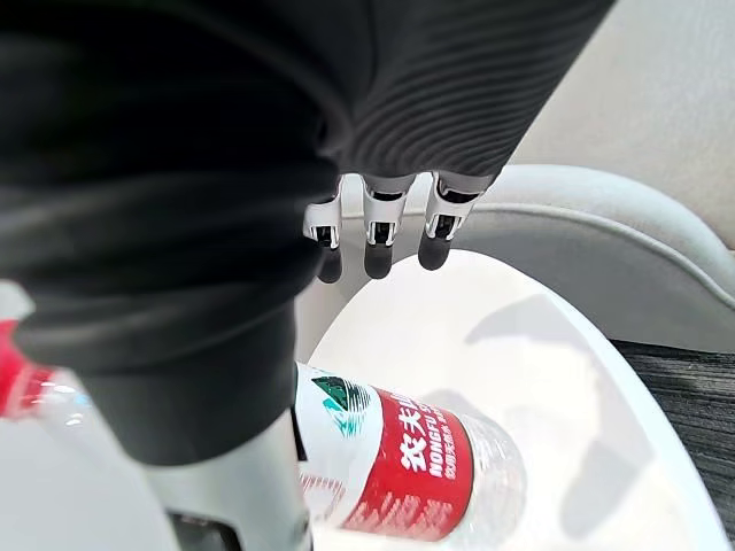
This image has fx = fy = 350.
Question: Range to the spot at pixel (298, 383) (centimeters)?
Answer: approx. 11 cm

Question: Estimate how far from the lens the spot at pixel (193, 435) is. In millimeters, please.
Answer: approx. 63 mm

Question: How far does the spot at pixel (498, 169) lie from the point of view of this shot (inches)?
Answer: approx. 4 in

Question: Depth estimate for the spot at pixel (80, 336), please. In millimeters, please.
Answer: approx. 49 mm

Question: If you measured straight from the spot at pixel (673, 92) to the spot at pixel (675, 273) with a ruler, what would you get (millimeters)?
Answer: approx. 174 mm

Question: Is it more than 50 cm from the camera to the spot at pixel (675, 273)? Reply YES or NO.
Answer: NO

